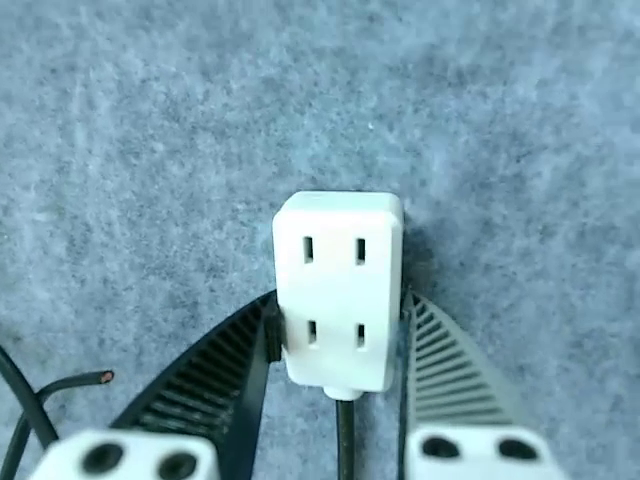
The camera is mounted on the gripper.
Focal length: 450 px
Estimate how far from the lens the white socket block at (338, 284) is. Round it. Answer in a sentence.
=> From the lens, the white socket block at (338, 284) is about 11 centimetres away.
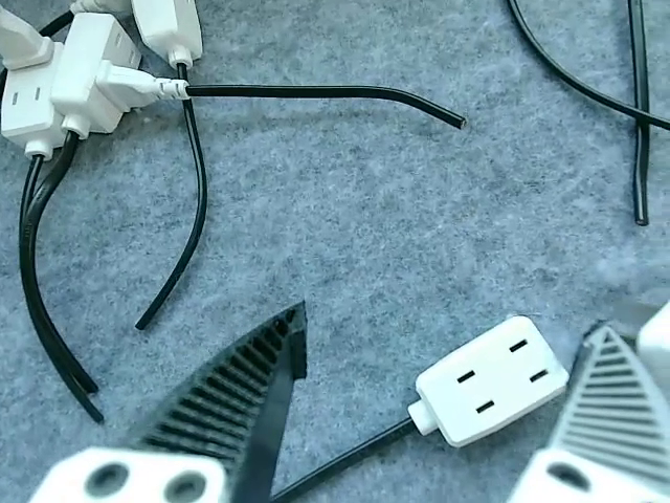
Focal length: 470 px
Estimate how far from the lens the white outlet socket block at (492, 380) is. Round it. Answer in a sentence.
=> From the lens, the white outlet socket block at (492, 380) is about 17 centimetres away.
